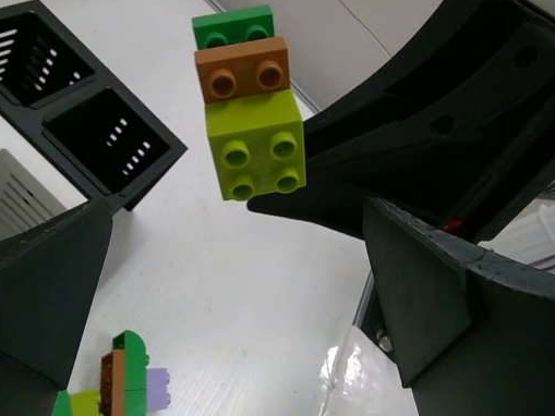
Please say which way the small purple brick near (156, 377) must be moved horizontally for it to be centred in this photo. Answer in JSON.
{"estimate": "right"}

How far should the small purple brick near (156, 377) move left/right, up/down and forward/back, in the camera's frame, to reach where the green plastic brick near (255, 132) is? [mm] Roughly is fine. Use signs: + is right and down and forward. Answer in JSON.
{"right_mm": 82, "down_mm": -195, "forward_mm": -225}

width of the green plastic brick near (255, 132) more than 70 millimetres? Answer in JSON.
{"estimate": false}

